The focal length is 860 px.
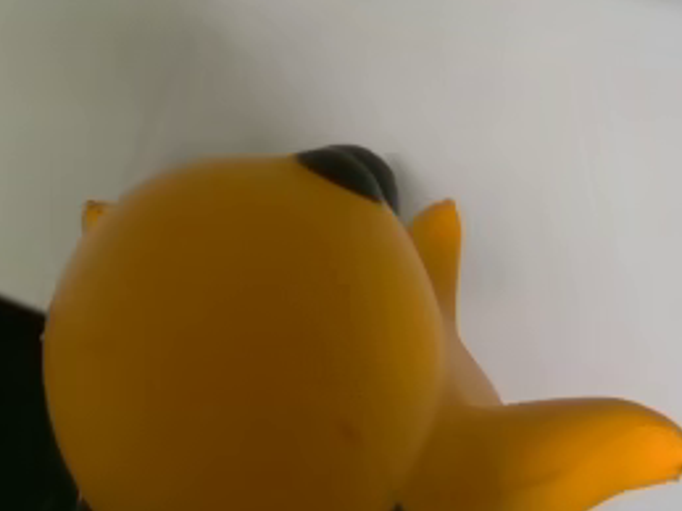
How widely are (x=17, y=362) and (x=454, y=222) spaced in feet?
0.59

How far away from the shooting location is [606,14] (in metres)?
0.24

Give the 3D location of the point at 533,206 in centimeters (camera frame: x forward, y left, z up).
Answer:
(22.6, -4.7, 1.3)

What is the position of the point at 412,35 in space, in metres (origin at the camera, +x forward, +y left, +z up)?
(0.240, -0.019, 0.061)

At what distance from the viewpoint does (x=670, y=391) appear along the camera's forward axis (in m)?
0.21

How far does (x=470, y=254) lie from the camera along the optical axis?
0.733 ft

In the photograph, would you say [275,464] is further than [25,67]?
No

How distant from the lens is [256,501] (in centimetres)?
7.5

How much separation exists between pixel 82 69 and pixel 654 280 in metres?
0.16

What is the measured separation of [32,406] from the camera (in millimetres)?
302

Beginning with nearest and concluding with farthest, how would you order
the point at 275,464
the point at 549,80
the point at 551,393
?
the point at 275,464 < the point at 551,393 < the point at 549,80

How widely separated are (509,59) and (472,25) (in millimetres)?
14

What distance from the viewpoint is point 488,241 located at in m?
0.22

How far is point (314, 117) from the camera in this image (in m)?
0.23

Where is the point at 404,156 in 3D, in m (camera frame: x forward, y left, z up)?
(0.231, -0.016, 0.026)

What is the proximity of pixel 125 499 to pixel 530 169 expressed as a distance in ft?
0.57

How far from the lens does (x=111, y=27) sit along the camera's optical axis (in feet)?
0.80

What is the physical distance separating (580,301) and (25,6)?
177 mm

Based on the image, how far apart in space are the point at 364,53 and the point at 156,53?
59 millimetres

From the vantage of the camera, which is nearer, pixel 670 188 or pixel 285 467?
pixel 285 467

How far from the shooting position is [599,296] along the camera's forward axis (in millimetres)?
220

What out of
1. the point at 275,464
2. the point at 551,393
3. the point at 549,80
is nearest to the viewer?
the point at 275,464

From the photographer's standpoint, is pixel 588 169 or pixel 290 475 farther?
pixel 588 169
